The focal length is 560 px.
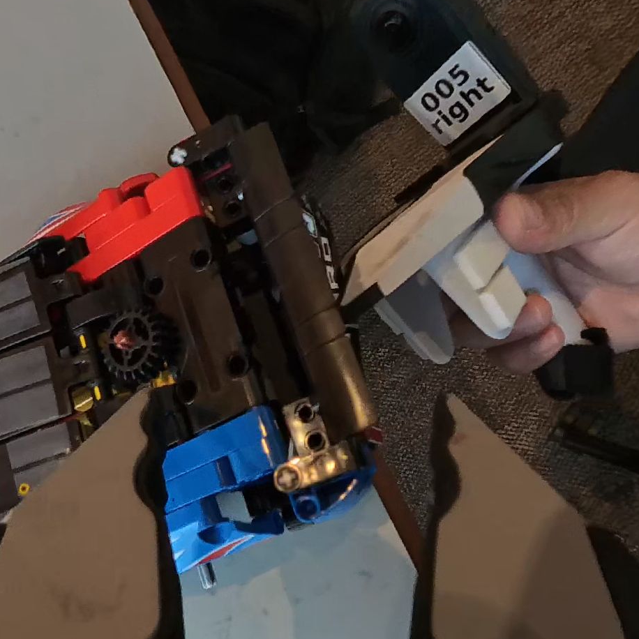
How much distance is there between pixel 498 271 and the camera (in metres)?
0.220

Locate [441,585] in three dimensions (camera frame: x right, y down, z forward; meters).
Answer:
(0.017, 0.038, 0.074)

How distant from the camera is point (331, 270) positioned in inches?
7.23

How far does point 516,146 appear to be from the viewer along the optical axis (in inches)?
8.59

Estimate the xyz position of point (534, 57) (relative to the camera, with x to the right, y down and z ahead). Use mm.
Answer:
(307, -356, 925)

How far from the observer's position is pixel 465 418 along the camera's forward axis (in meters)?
0.117

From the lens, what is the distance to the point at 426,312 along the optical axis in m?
0.237

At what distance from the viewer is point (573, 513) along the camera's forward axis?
0.294 feet

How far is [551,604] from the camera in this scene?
0.071 meters

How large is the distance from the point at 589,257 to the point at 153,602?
23.6 cm

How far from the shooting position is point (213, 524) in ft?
0.458

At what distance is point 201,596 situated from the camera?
187 millimetres

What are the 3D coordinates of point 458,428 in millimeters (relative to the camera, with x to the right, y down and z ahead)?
(28, 23, 113)
